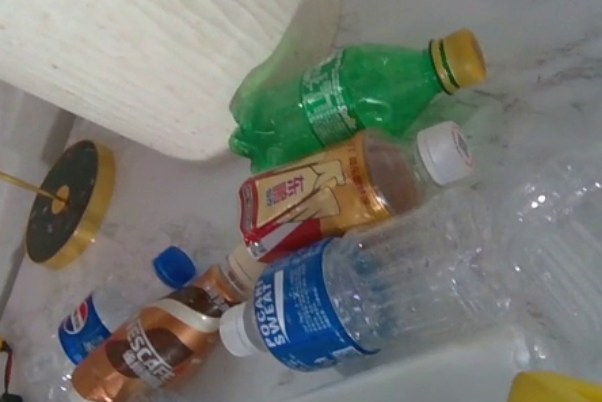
**After rotating the image 360 degrees, does the blue cap seen at (174,265) appear to the left of the yellow-capped green bottle seen at (372,86)?
[A] no [B] yes**
B

**If you rotated this photo by 180 degrees, would the yellow-capped green bottle seen at (372,86) be the lower of the two, compared with the blue cap seen at (174,265)?
[A] no [B] yes**
B

**If the green-and-white label seen at (332,122) were nudged slightly rightward in the image, would it get farther sideways from the blue cap seen at (174,265)?
[A] no [B] yes**
B

**From the camera's view, which side of the gripper is the yellow-capped green bottle seen at (372,86) not on, right or left?
[A] right [B] left**
B

